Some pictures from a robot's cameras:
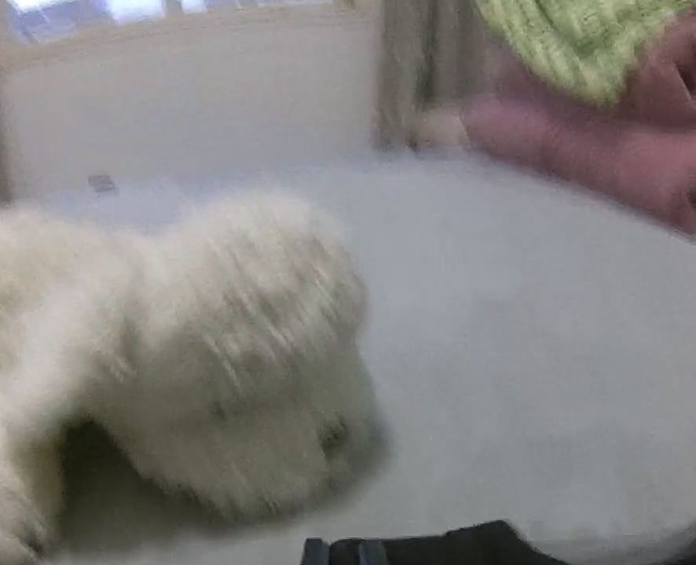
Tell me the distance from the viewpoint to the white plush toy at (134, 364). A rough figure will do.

19 cm.

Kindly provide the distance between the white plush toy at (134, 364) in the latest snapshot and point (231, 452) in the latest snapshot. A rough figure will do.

5 cm.

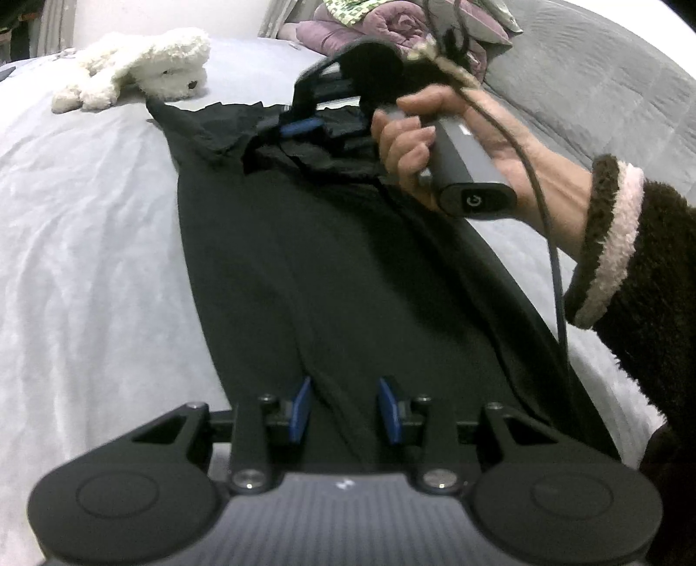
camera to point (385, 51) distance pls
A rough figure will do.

18 cm.

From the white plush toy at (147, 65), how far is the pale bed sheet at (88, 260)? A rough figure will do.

36 cm.

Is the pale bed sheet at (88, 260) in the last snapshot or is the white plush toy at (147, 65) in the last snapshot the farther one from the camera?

The white plush toy.

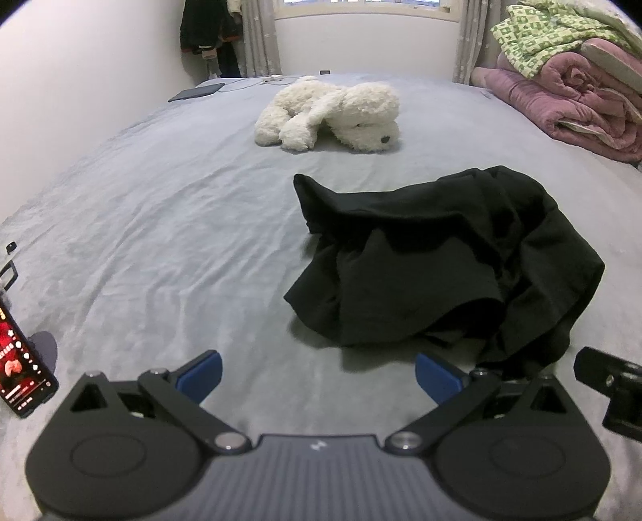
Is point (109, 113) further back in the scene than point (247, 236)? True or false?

True.

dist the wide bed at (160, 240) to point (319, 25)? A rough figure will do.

236 cm.

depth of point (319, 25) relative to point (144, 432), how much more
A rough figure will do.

162 cm.

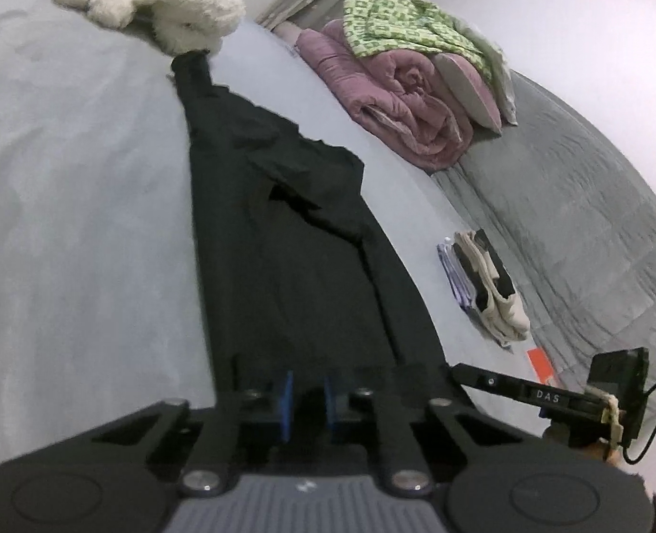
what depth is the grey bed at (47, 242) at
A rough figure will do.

12 cm.

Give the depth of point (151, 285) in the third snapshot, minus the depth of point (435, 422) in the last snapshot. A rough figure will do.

18 cm.

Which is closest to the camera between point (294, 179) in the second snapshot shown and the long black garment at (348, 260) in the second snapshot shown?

The long black garment at (348, 260) in the second snapshot shown.

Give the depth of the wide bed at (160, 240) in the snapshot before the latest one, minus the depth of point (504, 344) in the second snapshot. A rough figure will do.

9 cm.

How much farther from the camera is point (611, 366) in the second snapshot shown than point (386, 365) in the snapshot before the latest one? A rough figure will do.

7 cm.

